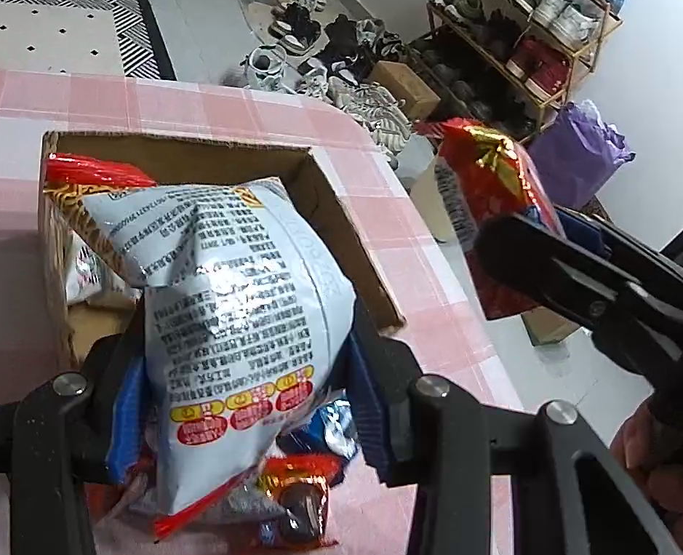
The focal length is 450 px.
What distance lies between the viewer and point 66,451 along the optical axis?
6.3 cm

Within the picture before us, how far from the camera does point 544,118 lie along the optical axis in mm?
1914

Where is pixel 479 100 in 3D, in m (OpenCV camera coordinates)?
(0.709, -0.828, 2.022)

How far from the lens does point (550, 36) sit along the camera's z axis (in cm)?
162.4

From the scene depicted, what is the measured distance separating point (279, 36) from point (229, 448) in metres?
2.394

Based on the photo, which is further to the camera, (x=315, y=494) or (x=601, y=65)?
(x=601, y=65)

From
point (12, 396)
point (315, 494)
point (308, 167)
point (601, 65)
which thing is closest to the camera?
point (12, 396)

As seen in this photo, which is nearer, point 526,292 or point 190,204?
point 190,204

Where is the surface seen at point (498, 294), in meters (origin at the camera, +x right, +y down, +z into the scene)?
(0.058, 0.008, 0.159)

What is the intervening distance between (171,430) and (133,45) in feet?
5.925

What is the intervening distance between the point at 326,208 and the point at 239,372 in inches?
12.58

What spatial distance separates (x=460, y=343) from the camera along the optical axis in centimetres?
57.5

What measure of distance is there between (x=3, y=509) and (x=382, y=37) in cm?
276.0

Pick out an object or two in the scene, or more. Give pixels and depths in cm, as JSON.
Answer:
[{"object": "shoe rack", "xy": [526, 20], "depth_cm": 174.3}, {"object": "large pale blue snack bag", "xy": [236, 296], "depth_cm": 9.4}, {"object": "open cardboard box", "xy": [331, 204], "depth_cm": 39.8}]

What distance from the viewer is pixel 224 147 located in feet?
1.170

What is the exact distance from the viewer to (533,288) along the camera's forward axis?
0.155m

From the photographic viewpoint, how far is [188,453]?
91 mm

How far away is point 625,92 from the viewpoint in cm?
174.3
